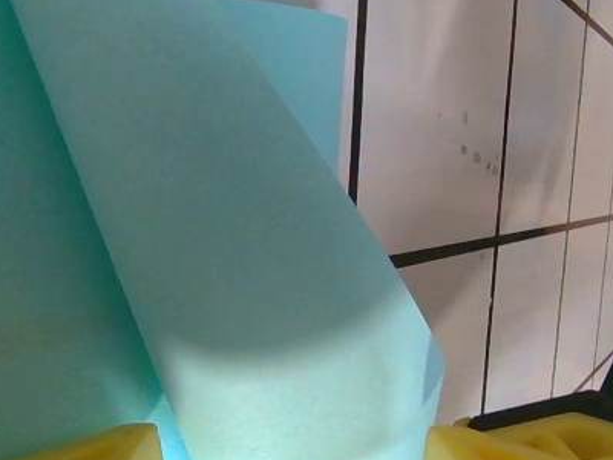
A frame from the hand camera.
Which is at less depth: point [405, 227] or point [32, 459]? Reply in plain English.
point [32, 459]

Which is at less depth: point [296, 57] or the paper at [25, 169]? Reply in plain English.
the paper at [25, 169]

Which is at less depth: point [561, 224] or point [498, 405]? Reply in plain English.
point [498, 405]

Which is at less depth: point [480, 388] or point [63, 180]? Reply in plain English.
point [63, 180]

If you measured straight from point [32, 459] to the paper at [25, 169] with a ruler, what would you get? Reply in plain English.
I'd say 1.5 in.

what is distance between point [561, 224] and point [480, 388]
Reply in plain English.
Just about 4.2 in.

